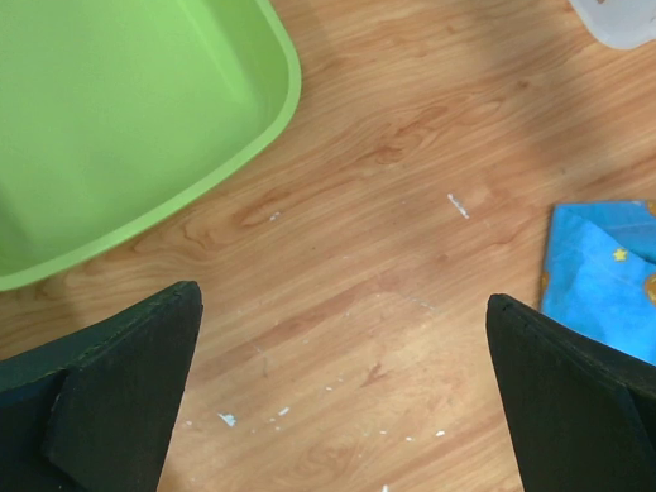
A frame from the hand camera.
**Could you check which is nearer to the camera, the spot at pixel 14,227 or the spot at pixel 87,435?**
The spot at pixel 87,435.

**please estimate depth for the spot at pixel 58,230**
38.0cm.

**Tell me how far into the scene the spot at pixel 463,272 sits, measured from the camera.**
41.3cm.

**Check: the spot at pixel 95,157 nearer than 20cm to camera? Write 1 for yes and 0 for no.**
0

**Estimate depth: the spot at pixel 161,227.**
39.0cm.

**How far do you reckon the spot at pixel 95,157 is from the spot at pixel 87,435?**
34.9cm.

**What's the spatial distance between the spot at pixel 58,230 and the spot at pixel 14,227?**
3.2cm.

